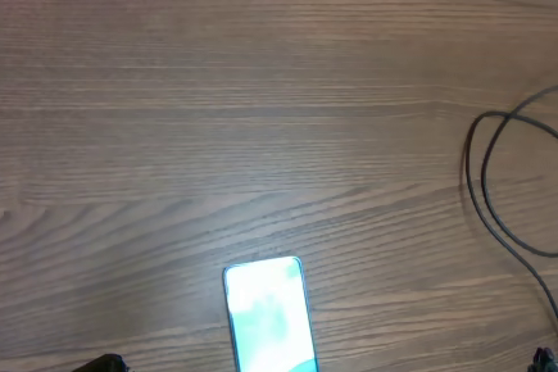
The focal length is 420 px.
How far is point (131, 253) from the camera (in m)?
0.38
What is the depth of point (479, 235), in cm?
51.0
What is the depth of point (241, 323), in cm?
39.3
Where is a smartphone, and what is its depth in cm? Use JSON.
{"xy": [268, 307], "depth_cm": 40.3}
